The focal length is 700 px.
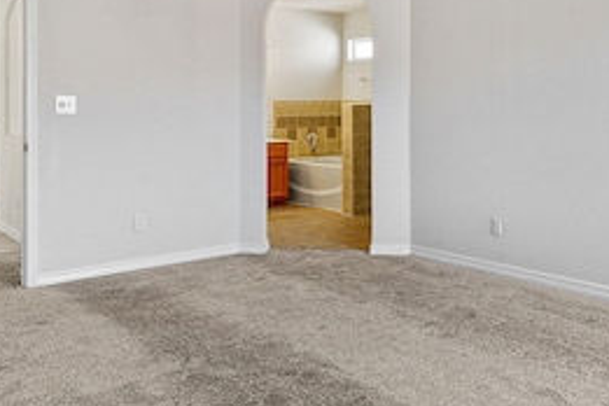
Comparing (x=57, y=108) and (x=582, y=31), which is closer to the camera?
(x=582, y=31)

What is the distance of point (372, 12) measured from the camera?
5448mm

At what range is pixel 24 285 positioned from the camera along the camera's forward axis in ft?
16.8

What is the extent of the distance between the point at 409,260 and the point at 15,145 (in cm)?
361

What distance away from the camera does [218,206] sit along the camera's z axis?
5803 millimetres

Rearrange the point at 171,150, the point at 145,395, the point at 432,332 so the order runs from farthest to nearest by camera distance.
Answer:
the point at 171,150, the point at 432,332, the point at 145,395

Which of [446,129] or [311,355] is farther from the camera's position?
[446,129]

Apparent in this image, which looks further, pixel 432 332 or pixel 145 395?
pixel 432 332

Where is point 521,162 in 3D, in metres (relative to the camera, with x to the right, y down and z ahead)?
(1.51, -0.28, 4.69)

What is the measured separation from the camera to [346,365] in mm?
3354

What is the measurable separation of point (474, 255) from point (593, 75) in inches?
64.6

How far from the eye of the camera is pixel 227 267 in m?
5.42

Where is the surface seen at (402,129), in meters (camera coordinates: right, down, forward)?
(0.79, -0.59, 5.50)

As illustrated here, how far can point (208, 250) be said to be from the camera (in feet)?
19.0

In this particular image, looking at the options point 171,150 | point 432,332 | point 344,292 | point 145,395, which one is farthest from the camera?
point 171,150

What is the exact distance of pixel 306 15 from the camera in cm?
963

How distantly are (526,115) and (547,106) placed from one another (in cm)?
19

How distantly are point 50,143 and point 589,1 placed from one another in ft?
12.2

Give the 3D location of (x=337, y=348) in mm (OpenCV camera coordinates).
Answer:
(182, 695, 3575)

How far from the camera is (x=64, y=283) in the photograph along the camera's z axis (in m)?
5.16

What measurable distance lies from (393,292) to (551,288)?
41.4 inches

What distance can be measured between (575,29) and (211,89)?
9.42ft

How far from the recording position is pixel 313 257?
18.4ft
